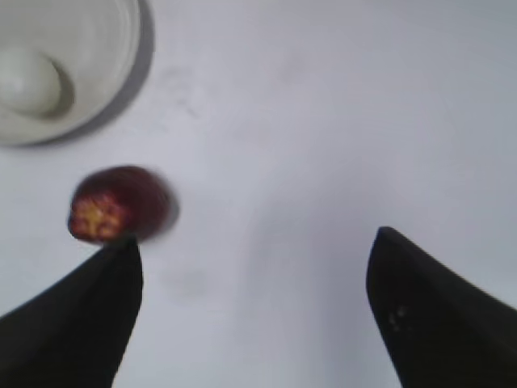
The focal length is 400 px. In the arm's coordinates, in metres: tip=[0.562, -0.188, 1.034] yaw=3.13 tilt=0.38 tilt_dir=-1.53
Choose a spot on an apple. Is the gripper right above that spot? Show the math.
Apple: pixel (115, 203)
Spot straight below the gripper: (257, 193)
Offset right in the image ≈ -0.103 m
Offset up in the image ≈ 0.001 m
Image right, in the arm's axes = (cos(yaw), sin(yaw)) = (cos(3.13), sin(3.13)) = (-1.000, 0.012)
Image up, in the arm's axes = (-sin(yaw), cos(yaw)) = (-0.012, -1.000)
Move = offset right × image right + offset up × image up = -0.103 × (-1.000, 0.012) + 0.001 × (-0.012, -1.000) = (0.103, -0.002) m
Goal = tip + move = (0.562, -0.188) + (0.103, -0.002) = (0.665, -0.190) m
Length of the move = √(0.103² + (-0.002)²) = 0.103 m
Lined up (within 0.02 m)? 0.103 ≥ 0.02, so no
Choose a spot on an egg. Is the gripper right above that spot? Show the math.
Egg: pixel (31, 82)
Spot straight below the gripper: (257, 193)
Offset right in the image ≈ -0.187 m
Offset up in the image ≈ 0.097 m
Image right, in the arm's axes = (cos(yaw), sin(yaw)) = (cos(3.13), sin(3.13)) = (-1.000, 0.012)
Image up, in the arm's axes = (-sin(yaw), cos(yaw)) = (-0.012, -1.000)
Move = offset right × image right + offset up × image up = -0.187 × (-1.000, 0.012) + 0.097 × (-0.012, -1.000) = (0.186, -0.099) m
Goal = tip + move = (0.562, -0.188) + (0.186, -0.099) = (0.748, -0.287) m
Length of the move = √(0.186² + (-0.099)²) = 0.211 m
Lined up (within 0.02 m)? 0.211 ≥ 0.02, so no
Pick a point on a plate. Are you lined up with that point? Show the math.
Plate: pixel (121, 73)
Spot straight below the gripper: (257, 193)
Offset right in the image ≈ -0.115 m
Offset up in the image ≈ 0.107 m
Image right, in the arm's axes = (cos(yaw), sin(yaw)) = (cos(3.13), sin(3.13)) = (-1.000, 0.012)
Image up, in the arm's axes = (-sin(yaw), cos(yaw)) = (-0.012, -1.000)
Move = offset right × image right + offset up × image up = -0.115 × (-1.000, 0.012) + 0.107 × (-0.012, -1.000) = (0.114, -0.108) m
Goal = tip + move = (0.562, -0.188) + (0.114, -0.108) = (0.676, -0.296) m
Length of the move = √(0.114² + (-0.108)²) = 0.157 m
Lined up (within 0.02 m)? 0.157 ≥ 0.02, so no
